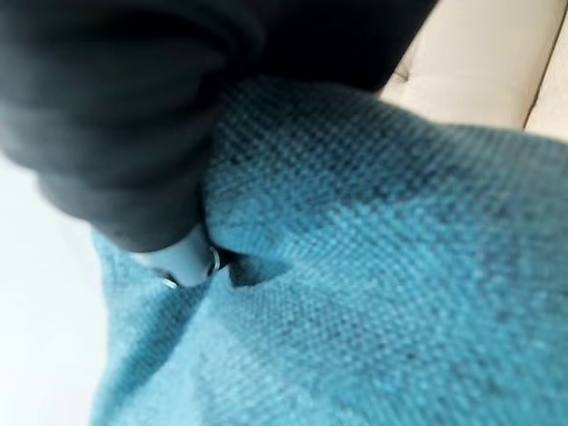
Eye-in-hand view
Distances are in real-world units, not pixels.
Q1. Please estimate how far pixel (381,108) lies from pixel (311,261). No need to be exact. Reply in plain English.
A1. Best guess: 38 mm.

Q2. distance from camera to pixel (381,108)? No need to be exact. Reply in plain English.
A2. 62 mm or so.

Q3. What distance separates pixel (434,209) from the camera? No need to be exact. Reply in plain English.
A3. The camera is 55 mm from pixel (434,209).

